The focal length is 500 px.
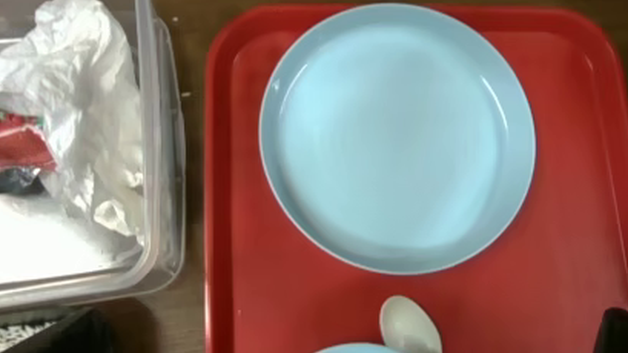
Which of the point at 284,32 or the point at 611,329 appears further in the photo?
the point at 284,32

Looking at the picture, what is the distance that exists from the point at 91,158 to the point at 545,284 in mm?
293

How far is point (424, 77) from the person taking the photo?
1.150 ft

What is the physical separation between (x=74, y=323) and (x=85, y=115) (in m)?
0.21

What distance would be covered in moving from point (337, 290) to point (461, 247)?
0.09 meters

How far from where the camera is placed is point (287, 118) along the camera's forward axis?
0.34 meters

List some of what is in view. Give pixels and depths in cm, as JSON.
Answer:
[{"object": "light blue round plate", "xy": [395, 134], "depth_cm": 34.2}]

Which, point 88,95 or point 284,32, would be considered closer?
point 88,95

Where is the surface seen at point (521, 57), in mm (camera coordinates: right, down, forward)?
(156, -90, 360)

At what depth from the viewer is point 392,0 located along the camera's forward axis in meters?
0.37

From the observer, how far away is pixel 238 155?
338mm

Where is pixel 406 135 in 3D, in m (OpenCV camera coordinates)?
(0.064, -0.028, 0.342)

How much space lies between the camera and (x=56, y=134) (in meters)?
0.26

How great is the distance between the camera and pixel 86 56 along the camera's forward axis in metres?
0.28

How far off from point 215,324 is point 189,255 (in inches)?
1.85

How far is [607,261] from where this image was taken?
1.094 feet

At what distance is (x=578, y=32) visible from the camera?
1.175ft

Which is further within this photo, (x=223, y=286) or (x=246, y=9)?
(x=246, y=9)
